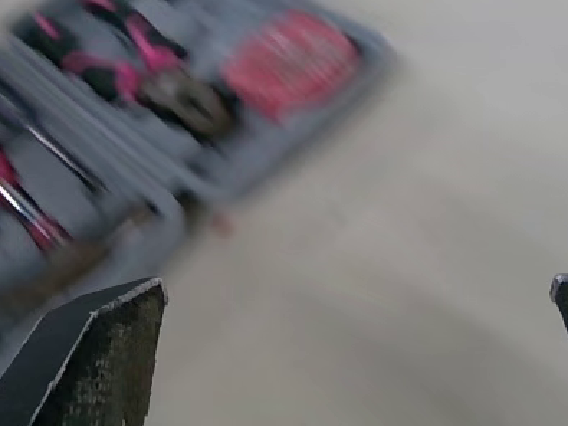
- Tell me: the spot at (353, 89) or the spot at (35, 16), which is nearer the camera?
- The spot at (353, 89).
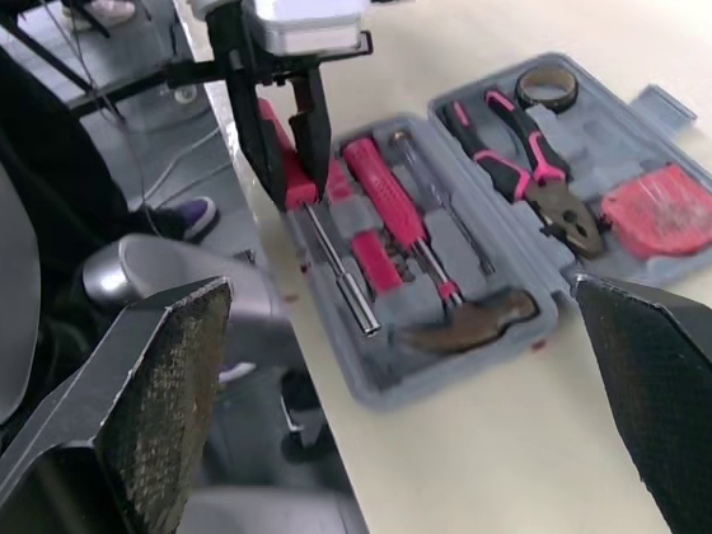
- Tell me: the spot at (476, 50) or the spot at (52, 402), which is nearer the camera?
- The spot at (52, 402).
